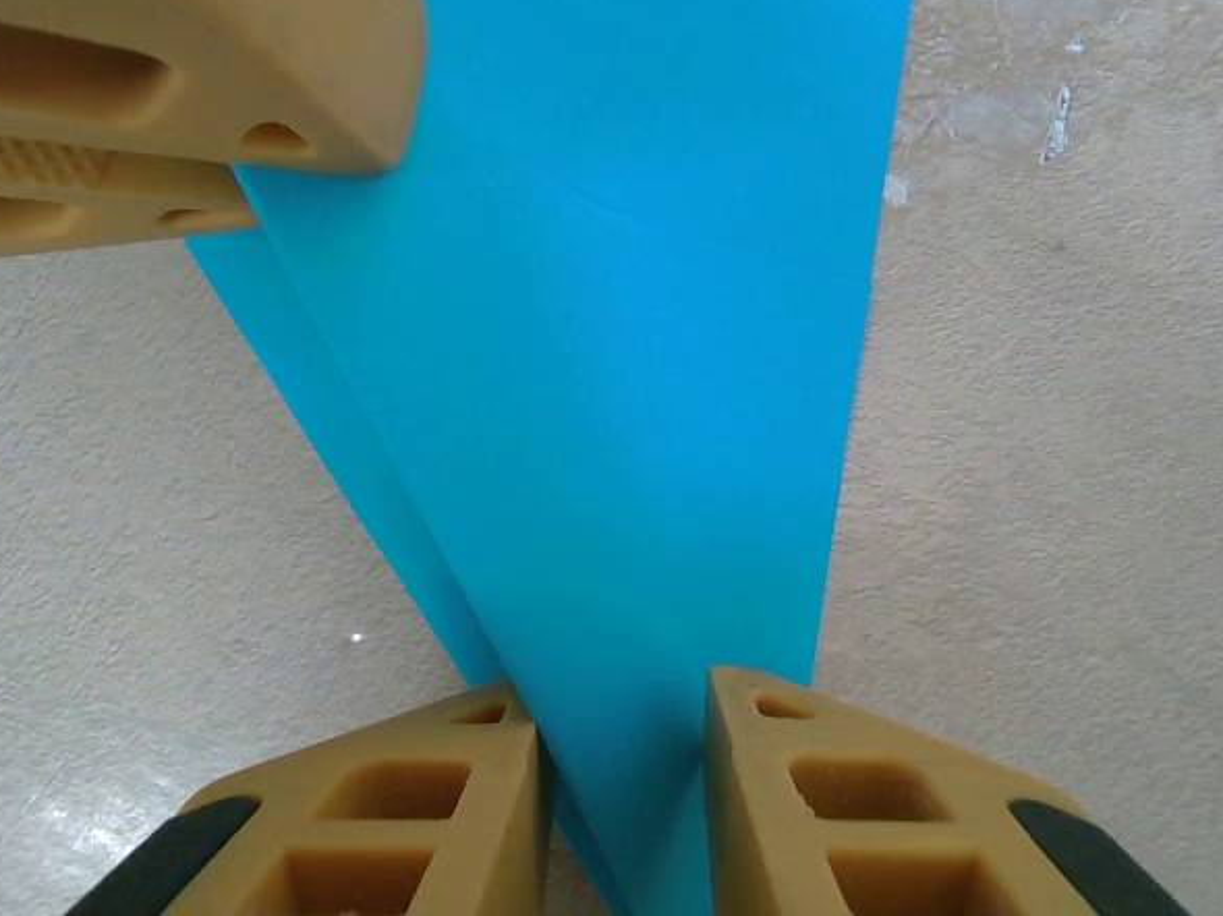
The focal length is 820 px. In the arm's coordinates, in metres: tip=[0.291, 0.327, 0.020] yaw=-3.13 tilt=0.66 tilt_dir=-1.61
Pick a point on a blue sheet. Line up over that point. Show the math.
Blue sheet: pixel (560, 345)
Spot straight below the gripper: (633, 707)
Error right in the image ≈ -0.009 m
Error up in the image ≈ 0.039 m
Image right, in the arm's axes = (cos(yaw), sin(yaw)) = (cos(-3.13), sin(-3.13)) = (-1.000, -0.012)
Image up, in the arm's axes = (-sin(yaw), cos(yaw)) = (0.012, -1.000)
Move = error right · image right + error up · image up = -0.009 · (-1.000, -0.012) + 0.039 · (0.012, -1.000) = (0.009, -0.039) m
Goal = tip + move = (0.291, 0.327) + (0.009, -0.039) = (0.300, 0.288) m
Length of the move = √(0.009² + (-0.039)²) = 0.040 m
Lined up before moving (within 0.02 m)? 0.040 ≥ 0.02, so no
